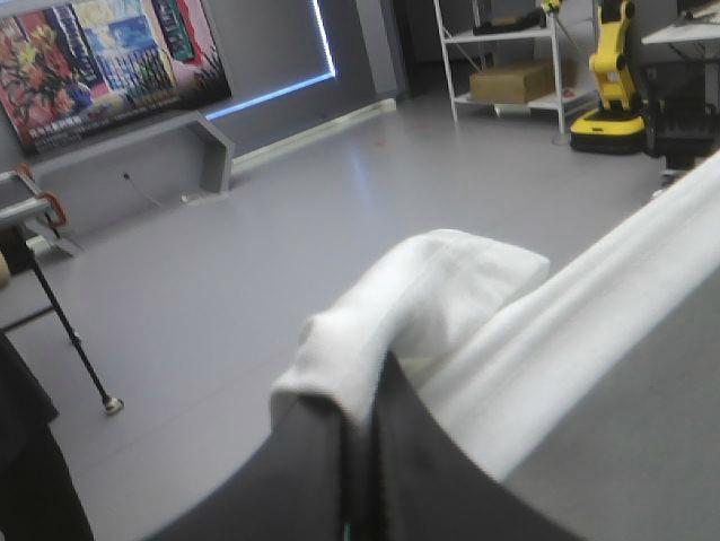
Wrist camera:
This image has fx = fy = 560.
distance from the surface at (x=97, y=491) to the surface at (x=308, y=297): 4.1 feet
3D distance between the surface at (x=426, y=37) and the surface at (x=508, y=51): 3.1 feet
the surface at (x=508, y=51) distance from viewpoint: 14.8 feet
which farther the surface at (x=131, y=238) or the surface at (x=426, y=37): the surface at (x=426, y=37)
distance from camera to the surface at (x=34, y=123): 11.3 feet
lens-to-surface at (x=308, y=297) distance: 9.5 feet
proximity winner the surface at (x=352, y=508) vs the surface at (x=97, y=491): the surface at (x=352, y=508)
